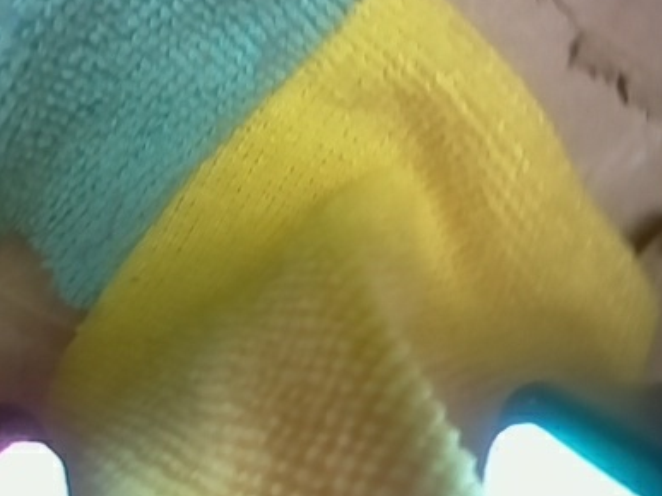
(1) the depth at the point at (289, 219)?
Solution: roughly 3.5 in
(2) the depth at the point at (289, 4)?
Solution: roughly 3.2 in
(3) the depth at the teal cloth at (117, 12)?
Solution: roughly 3.0 in
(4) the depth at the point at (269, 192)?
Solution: roughly 3.5 in
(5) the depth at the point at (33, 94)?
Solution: roughly 3.0 in
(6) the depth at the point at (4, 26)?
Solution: roughly 2.8 in
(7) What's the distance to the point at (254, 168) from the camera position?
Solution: roughly 3.5 in
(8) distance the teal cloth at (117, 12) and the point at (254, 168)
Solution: roughly 1.2 in
